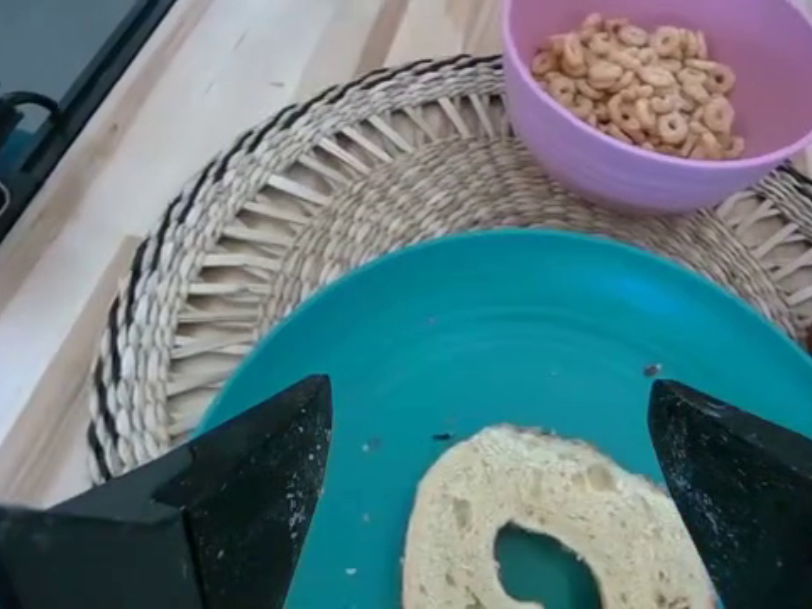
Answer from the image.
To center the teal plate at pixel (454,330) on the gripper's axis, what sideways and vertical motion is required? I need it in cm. 0.6 centimeters to the left, then 3.7 centimeters down
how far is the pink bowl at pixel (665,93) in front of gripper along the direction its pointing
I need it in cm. 19.4 centimeters
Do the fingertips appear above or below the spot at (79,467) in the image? above
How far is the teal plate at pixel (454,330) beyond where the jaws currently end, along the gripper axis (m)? 0.121 meters
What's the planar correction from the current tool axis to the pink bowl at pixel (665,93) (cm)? 9.9 centimeters to the right, then 5.9 centimeters up
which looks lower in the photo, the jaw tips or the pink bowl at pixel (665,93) the jaw tips
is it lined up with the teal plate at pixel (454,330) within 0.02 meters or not nope
